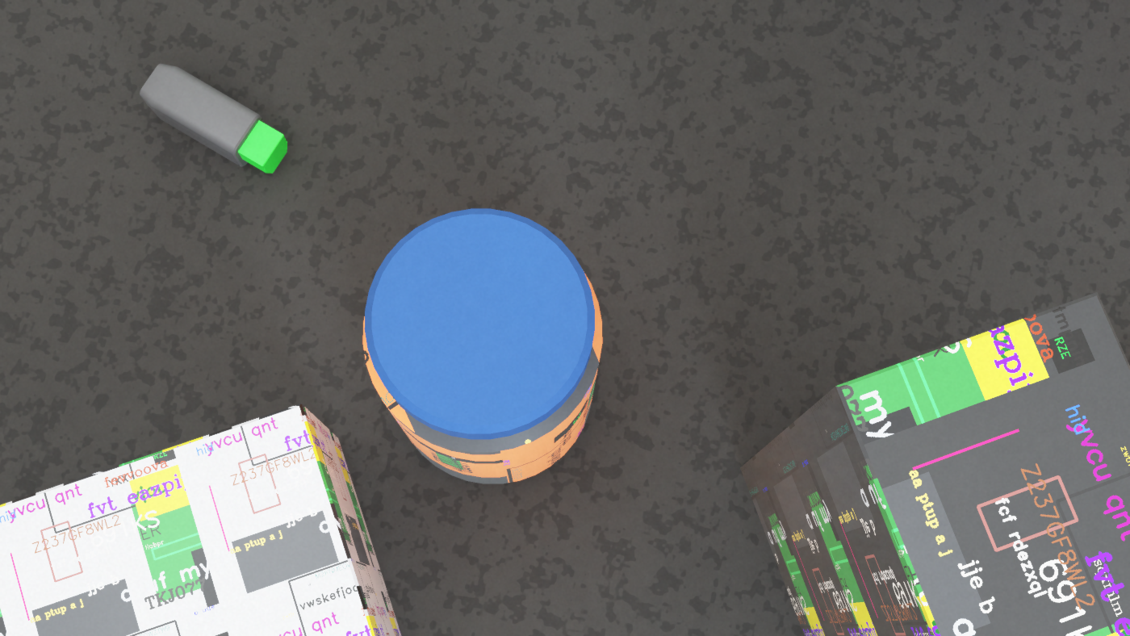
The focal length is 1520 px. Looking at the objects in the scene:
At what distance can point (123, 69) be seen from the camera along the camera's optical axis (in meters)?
0.52

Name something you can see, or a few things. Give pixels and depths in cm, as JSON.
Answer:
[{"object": "jar", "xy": [484, 344], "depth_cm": 38.9}]

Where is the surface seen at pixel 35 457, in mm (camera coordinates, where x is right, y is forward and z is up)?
(-172, 495, -45)

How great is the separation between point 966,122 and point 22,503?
32.7cm

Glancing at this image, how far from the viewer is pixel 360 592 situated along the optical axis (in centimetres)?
41.1

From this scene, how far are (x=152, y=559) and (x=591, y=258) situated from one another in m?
0.18

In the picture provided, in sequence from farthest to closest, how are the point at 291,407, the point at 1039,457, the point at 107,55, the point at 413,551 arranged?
the point at 107,55, the point at 413,551, the point at 291,407, the point at 1039,457

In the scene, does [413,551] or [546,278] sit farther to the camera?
[413,551]

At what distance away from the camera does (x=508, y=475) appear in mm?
468

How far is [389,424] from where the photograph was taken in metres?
0.50

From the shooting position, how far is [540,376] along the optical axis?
0.39 meters

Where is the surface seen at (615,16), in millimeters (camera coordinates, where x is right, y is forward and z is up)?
(18, 528, 105)

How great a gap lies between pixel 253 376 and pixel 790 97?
0.20 m

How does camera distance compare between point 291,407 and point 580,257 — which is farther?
point 580,257

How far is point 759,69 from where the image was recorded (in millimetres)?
525

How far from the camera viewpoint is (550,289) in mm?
392

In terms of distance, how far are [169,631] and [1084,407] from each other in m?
0.24

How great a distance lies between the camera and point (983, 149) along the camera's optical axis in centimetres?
52.0
